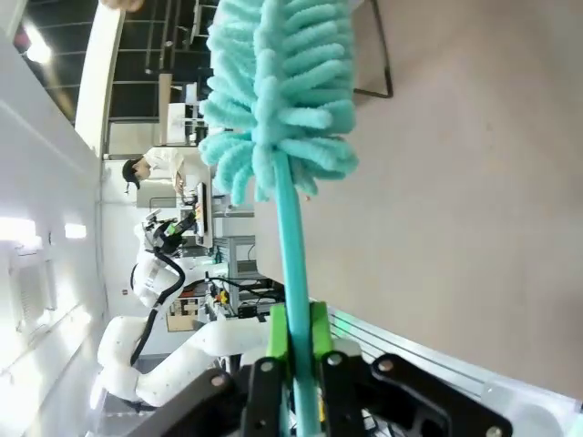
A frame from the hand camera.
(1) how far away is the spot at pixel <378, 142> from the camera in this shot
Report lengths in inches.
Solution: 21.8
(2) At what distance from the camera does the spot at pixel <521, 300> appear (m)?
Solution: 0.280
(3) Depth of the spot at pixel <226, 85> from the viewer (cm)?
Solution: 15.3
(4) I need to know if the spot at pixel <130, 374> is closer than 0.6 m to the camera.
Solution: no
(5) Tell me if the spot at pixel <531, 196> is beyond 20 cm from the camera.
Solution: yes
